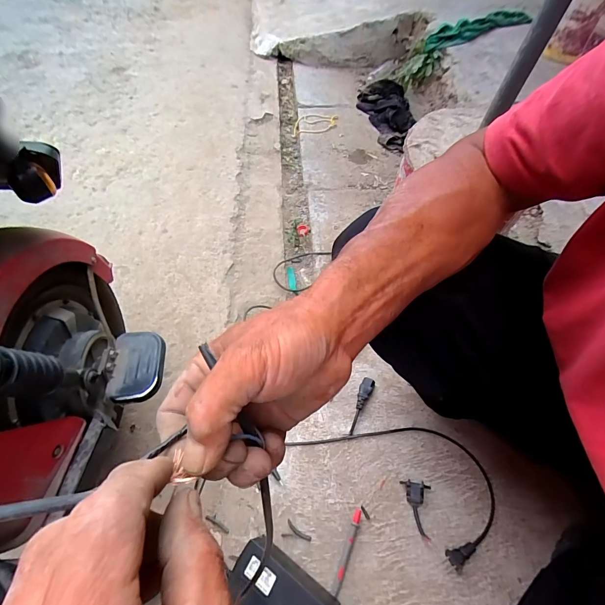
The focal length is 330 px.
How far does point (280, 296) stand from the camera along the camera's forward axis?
86.4 centimetres

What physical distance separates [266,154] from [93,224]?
0.635 m

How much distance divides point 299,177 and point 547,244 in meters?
0.776

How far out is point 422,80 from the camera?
1472 millimetres

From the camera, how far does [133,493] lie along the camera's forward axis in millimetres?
118

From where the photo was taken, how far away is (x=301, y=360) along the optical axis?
0.174 metres

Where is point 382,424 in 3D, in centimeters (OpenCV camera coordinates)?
(14.5, 22.1, 59.7)

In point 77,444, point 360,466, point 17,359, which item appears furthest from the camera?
point 360,466

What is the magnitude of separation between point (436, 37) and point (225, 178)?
1177 millimetres

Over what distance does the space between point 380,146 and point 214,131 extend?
65.0 cm

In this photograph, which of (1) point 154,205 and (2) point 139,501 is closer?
(2) point 139,501

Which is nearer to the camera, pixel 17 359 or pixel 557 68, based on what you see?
pixel 17 359

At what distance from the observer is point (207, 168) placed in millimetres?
1159

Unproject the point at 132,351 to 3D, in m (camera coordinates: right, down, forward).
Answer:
(-0.253, 0.073, 0.492)

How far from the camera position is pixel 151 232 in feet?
3.163

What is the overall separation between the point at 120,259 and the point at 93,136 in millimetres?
688

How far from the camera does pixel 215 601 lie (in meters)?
0.121

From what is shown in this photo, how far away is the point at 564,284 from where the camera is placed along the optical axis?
29.1 cm

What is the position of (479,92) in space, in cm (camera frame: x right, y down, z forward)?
(63.8, -75.6, 119.1)

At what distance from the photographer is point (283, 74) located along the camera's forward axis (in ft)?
5.497

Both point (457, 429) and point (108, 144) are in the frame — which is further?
point (108, 144)

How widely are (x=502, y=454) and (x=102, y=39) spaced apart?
246.2cm

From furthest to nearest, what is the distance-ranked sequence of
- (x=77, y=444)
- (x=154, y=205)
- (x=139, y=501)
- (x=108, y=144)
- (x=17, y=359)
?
(x=108, y=144) → (x=154, y=205) → (x=77, y=444) → (x=17, y=359) → (x=139, y=501)
